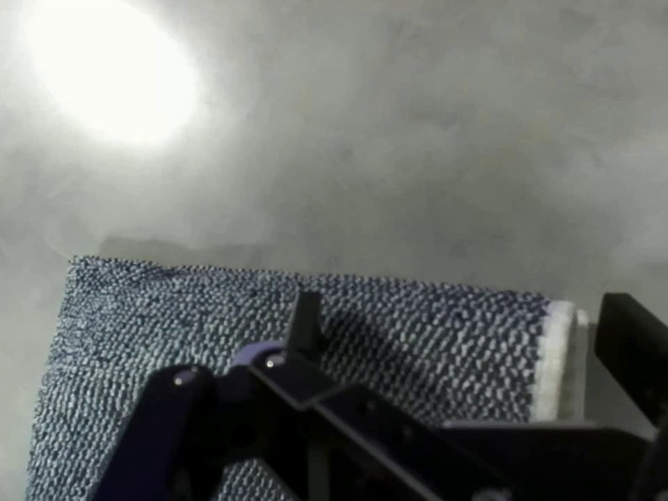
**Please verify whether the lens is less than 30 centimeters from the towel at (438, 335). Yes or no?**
yes

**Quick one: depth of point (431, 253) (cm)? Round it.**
around 21 centimeters

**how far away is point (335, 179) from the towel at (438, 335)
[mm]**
around 95 millimeters

